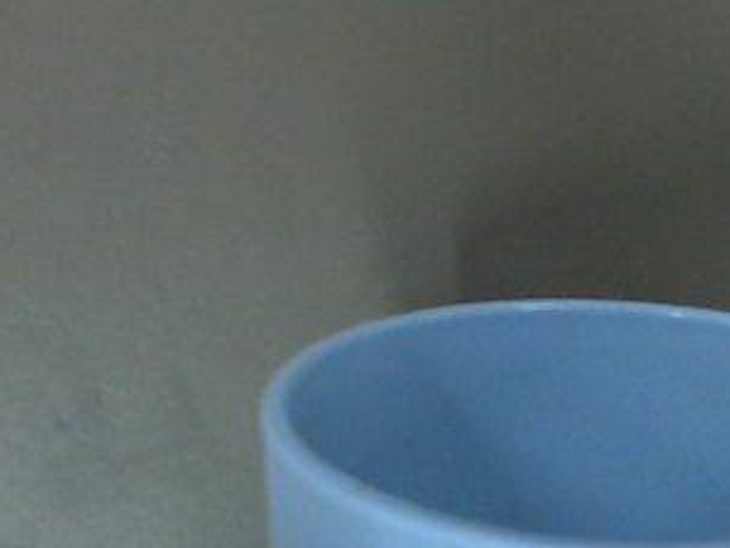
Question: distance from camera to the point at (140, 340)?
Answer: 18 centimeters

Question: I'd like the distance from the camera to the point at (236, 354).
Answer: 18 centimeters

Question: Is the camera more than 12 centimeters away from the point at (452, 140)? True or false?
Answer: true

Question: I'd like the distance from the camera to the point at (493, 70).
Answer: 17 centimeters

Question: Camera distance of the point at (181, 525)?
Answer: 18 centimeters

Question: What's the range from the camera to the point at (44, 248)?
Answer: 18 centimeters

